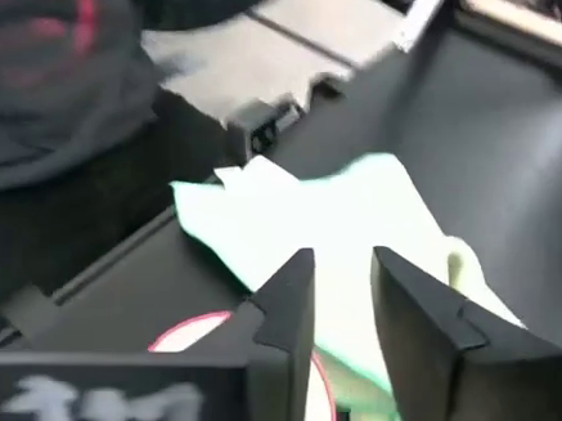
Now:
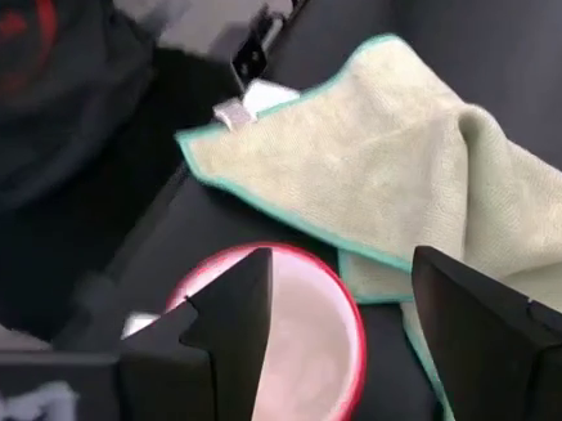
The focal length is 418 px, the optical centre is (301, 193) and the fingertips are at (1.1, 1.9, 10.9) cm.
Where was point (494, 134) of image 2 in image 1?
[474, 266]
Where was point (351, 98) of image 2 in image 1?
[347, 199]
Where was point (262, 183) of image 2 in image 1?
[244, 251]
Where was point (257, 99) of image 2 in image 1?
[257, 174]
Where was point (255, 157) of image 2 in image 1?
[242, 224]
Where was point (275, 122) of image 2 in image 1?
[269, 200]
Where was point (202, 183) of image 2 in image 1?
[185, 231]
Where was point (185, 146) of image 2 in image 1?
[178, 193]
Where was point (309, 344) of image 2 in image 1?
out of view
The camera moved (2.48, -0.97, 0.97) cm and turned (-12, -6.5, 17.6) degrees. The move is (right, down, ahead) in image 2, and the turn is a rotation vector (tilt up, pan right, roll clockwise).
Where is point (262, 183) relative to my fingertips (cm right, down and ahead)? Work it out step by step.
Match in image 1: (244, 251)
Lens distortion: small
Corrected for the turn = (244, 251) rotated by (12, 6.5, -17.6) degrees = (298, 171)
Shift in x = 298 - 262 = 36 px
Pixels from centre = 298 - 301 = -3 px
Depth = (focal length * move right - pixels from centre * move ahead) / shift = (418 * 2.48 - (-3) * 0.97) / 36 = (1036.64 - (-2.91)) / 36 = 1039.55 / 36 = 28.9 cm
Right of the camera = (x - centre x) * depth / focal length = (262 - 301) * 28.9 / 418 = -2.7 cm
Down from the camera = (y - centre y) * depth / focal length = (183 - 193) * 28.9 / 418 = -0.7 cm
From the fingertips = (right, down, depth) - fingertips = (-2.7, -0.7, 28.9) - (1.1, 1.9, 10.9) = (-3.8, -2.6, 18.0) cm
Between the fingers? no
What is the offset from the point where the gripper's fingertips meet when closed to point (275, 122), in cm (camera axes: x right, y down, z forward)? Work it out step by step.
Match in image 1: (269, 200)
Lens distortion: small
Corrected for the turn = (269, 200) rotated by (12, 6.5, -17.6) degrees = (306, 115)
Shift in x = 306 - 275 = 31 px
Pixels from centre = 306 - 301 = 5 px
Depth = (focal length * move right - pixels from centre * move ahead) / shift = (418 * 2.48 - 5 * 0.97) / 31 = (1036.64 - 4.85) / 31 = 1031.79 / 31 = 33.3 cm
Right of the camera = (x - centre x) * depth / focal length = (275 - 301) * 33.3 / 418 = -2.1 cm
Down from the camera = (y - centre y) * depth / focal length = (122 - 193) * 33.3 / 418 = -5.7 cm
From the fingertips = (right, down, depth) - fingertips = (-2.1, -5.7, 33.3) - (1.1, 1.9, 10.9) = (-3.2, -7.6, 22.4) cm
Between the fingers? no
